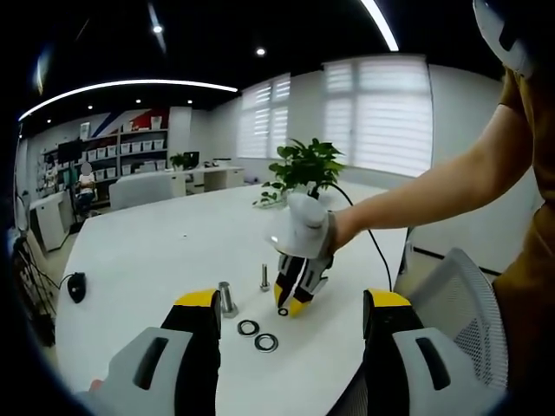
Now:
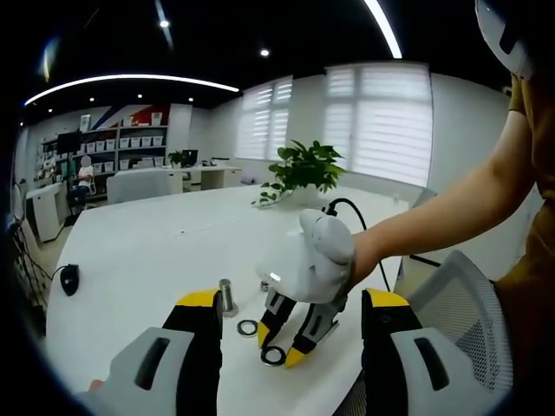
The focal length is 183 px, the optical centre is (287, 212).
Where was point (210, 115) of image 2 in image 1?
[209, 116]
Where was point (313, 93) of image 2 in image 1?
[311, 89]
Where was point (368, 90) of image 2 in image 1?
[366, 84]
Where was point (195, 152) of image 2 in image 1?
[197, 153]
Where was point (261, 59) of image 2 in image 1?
[257, 58]
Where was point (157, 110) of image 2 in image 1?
[156, 114]
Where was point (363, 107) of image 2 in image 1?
[363, 102]
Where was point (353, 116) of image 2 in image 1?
[353, 111]
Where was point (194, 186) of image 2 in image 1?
[198, 188]
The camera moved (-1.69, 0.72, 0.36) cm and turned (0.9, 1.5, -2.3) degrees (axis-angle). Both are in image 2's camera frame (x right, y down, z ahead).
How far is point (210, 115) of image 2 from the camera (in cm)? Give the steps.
Same point in image 1: (209, 116)
Lens distortion: too large to triangulate
Depth by eye ~ 447.5 cm
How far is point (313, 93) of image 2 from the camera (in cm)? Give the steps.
Same point in image 1: (311, 89)
Lens distortion: too large to triangulate
Depth by eye ~ 247.9 cm
